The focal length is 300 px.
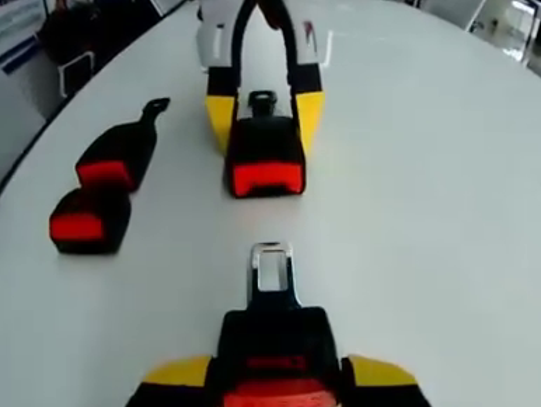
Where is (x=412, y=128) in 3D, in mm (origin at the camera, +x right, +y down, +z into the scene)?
(142, -77, 266)

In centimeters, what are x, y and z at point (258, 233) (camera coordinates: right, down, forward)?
(-0.7, 1.8, 17.9)

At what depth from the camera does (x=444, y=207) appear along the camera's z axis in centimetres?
19.3

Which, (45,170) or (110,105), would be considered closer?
(45,170)

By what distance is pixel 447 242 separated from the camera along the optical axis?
0.560ft

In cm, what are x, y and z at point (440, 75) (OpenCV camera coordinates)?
(27.7, -21.6, 39.6)

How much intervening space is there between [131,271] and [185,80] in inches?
10.96

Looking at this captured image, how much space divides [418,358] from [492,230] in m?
0.122

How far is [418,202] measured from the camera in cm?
19.5

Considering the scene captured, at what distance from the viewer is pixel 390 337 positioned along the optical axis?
0.131m

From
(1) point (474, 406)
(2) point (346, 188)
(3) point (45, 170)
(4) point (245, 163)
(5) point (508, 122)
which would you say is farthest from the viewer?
(5) point (508, 122)

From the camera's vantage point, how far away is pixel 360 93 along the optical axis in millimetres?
315

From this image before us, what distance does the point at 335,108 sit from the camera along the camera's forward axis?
0.287 metres

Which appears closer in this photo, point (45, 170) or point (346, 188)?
point (346, 188)

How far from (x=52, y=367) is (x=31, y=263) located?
0.086 metres

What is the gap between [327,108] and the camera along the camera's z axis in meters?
0.287

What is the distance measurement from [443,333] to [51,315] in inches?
9.06

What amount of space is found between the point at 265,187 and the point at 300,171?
24 millimetres

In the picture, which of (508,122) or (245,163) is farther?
(508,122)

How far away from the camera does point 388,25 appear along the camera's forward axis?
2.140 feet

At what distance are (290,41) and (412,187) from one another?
0.141 meters

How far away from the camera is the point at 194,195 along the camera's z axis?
202mm

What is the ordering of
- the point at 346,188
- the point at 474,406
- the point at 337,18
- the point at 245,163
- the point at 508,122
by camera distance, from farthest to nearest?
the point at 337,18 > the point at 508,122 > the point at 346,188 > the point at 245,163 > the point at 474,406
